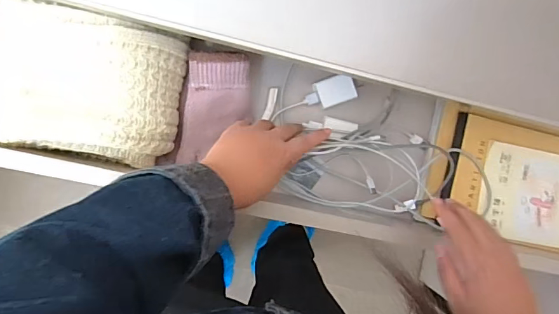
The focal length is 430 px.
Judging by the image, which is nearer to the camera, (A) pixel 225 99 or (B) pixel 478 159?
(A) pixel 225 99

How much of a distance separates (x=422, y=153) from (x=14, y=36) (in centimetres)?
48.7

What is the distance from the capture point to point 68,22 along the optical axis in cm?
42.5

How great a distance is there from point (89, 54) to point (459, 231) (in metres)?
0.40

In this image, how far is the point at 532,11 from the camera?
2.356ft

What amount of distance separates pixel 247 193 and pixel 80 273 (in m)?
0.18

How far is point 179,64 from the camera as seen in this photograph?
0.47 m

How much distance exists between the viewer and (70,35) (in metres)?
0.42

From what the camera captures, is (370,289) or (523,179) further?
(370,289)

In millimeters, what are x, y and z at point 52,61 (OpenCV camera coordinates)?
(-220, -93, 422)

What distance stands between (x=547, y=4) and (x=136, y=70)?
26.33 inches

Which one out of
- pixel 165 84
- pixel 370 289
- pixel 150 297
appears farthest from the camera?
pixel 370 289

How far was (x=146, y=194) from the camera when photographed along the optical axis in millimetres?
313

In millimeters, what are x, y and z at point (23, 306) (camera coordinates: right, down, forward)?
(-119, 69, 208)

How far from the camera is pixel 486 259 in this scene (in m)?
0.39

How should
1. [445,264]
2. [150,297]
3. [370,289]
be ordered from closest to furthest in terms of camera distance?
[150,297], [445,264], [370,289]

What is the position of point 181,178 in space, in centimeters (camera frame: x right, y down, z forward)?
(-7.5, 1.6, 33.3)

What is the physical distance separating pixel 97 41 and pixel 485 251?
0.42 meters

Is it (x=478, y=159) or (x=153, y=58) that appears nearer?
(x=153, y=58)

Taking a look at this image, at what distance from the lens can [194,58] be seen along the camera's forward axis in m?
0.47

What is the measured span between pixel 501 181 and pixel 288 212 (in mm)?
313

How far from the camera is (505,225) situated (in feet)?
1.82

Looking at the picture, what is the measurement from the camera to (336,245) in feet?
3.98
